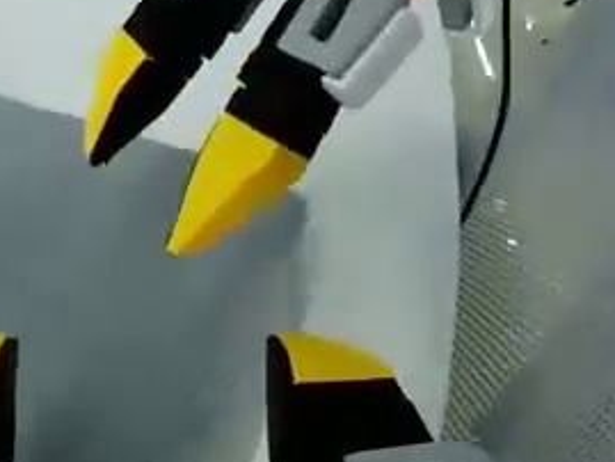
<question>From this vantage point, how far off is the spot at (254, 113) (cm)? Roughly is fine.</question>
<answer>approx. 13 centimeters</answer>
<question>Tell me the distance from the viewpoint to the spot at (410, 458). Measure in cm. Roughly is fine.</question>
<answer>approx. 7 centimeters</answer>
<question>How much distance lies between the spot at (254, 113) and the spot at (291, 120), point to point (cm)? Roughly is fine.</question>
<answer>approx. 1 centimeter</answer>
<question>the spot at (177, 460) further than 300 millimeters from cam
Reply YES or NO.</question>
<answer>NO</answer>
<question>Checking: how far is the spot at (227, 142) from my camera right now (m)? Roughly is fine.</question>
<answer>approx. 0.14 meters</answer>
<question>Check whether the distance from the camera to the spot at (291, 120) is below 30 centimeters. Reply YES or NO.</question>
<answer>YES</answer>
